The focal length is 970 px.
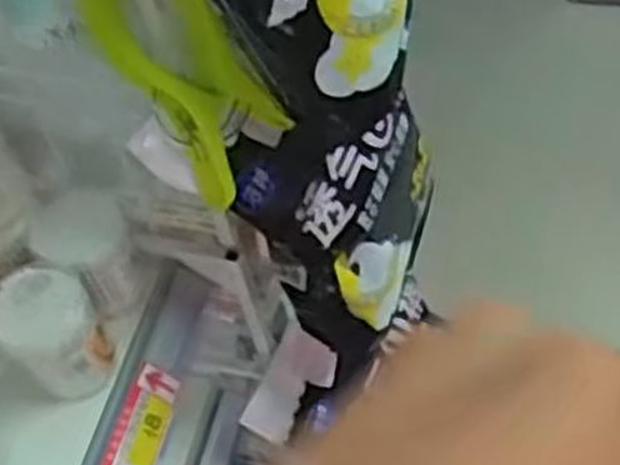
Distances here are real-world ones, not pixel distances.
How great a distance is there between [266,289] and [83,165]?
0.179 m

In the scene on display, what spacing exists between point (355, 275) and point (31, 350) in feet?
0.657

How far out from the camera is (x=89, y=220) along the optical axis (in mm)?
632

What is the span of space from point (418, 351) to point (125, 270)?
450mm

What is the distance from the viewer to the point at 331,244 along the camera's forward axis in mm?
598

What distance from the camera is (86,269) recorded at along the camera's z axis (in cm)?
59.9

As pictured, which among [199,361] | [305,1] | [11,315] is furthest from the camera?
[199,361]

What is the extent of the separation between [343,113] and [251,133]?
0.100m

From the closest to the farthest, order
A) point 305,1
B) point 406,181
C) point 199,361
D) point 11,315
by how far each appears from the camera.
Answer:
point 305,1 < point 11,315 < point 406,181 < point 199,361

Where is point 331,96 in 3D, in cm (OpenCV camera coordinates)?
(1.1, -6.7, 47.6)

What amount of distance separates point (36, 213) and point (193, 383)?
28.3 cm

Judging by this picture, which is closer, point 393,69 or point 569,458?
point 569,458

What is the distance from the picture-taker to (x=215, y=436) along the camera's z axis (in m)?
0.846

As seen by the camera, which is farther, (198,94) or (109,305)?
(109,305)

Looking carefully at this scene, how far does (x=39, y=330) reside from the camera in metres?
0.587

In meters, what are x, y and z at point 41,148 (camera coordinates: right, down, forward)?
(-0.170, -0.054, 0.629)

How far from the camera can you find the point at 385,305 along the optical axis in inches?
25.70

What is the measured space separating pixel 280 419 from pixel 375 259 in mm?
208

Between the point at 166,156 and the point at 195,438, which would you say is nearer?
the point at 166,156

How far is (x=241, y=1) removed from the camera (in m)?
0.444

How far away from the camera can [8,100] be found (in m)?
0.604

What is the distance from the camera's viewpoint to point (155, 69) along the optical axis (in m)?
0.490

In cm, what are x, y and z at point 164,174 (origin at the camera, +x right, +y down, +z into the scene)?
(-8.0, -3.2, 53.9)
